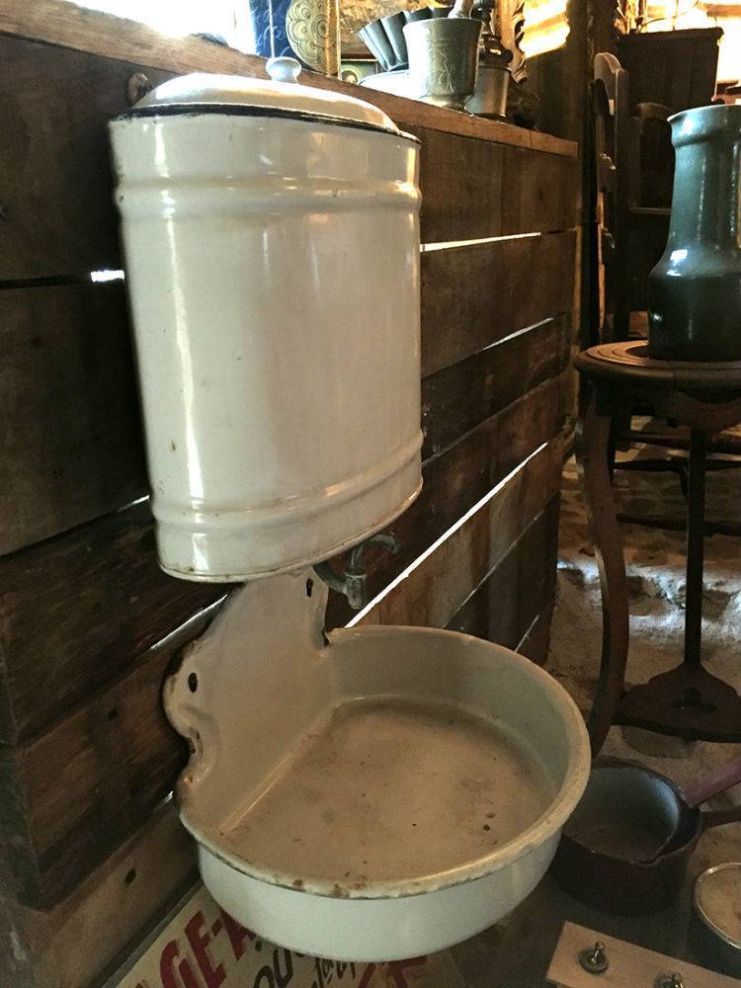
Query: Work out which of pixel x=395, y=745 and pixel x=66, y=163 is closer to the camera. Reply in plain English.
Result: Pixel x=66, y=163.
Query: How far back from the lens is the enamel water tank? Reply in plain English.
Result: 1008 mm from the camera.
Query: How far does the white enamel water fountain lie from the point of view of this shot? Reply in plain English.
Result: It's 1041 mm away.
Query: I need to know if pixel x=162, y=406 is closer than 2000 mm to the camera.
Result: yes
